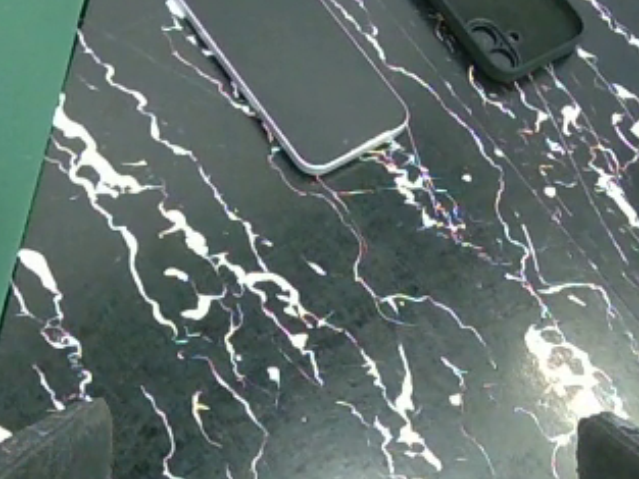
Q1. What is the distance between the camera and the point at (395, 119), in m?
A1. Approximately 0.44 metres

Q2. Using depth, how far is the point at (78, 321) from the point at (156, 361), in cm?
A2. Approximately 4 centimetres

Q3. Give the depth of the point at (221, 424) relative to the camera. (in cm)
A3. Approximately 36 centimetres

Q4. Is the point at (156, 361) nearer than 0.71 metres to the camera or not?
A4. Yes

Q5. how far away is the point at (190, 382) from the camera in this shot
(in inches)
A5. Approximately 15 inches

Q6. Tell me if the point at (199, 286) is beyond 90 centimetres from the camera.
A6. No

